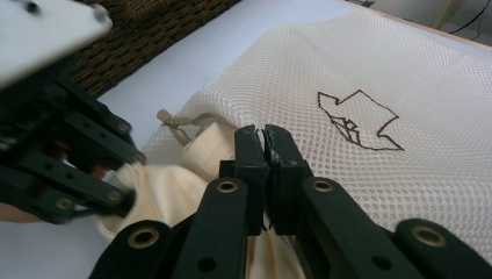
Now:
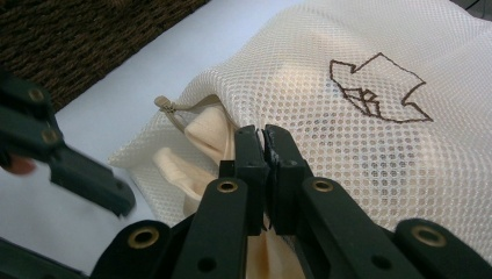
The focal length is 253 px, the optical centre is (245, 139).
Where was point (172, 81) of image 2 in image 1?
[183, 91]
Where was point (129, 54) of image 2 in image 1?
[141, 63]
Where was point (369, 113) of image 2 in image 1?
moved
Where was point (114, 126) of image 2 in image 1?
hidden
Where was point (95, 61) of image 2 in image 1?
[109, 69]
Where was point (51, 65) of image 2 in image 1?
[68, 73]
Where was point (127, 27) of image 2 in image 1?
[141, 38]
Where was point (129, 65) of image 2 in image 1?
[141, 74]
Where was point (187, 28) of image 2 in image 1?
[197, 40]
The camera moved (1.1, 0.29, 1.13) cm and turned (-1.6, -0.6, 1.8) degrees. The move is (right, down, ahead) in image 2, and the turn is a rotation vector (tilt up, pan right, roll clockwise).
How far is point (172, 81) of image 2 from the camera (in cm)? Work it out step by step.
Match in image 1: (183, 91)
Lens distortion: small
With the camera's turn undone = (183, 91) rotated by (1.6, 0.6, -1.8) degrees = (184, 86)
Disparity in x = 184 − 172 = 12 px
Pixels from centre = 184 − 245 = -61 px
Depth = (focal length × move right − pixels from centre × move ahead) / disparity = (253 × 1.1 − (-61) × 1.13) / 12 = (278.3 − (-68.93)) / 12 = 347.23 / 12 = 28.9 cm
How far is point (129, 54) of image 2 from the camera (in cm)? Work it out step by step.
Match in image 1: (141, 63)
Lens distortion: small
With the camera's turn undone = (141, 63) rotated by (1.6, 0.6, -1.8) degrees = (141, 59)
Disparity in x = 141 − 129 = 12 px
Pixels from centre = 141 − 245 = -104 px
Depth = (focal length × move right − pixels from centre × move ahead) / disparity = (253 × 1.1 − (-104) × 1.13) / 12 = (278.3 − (-117.52)) / 12 = 395.82 / 12 = 33.0 cm
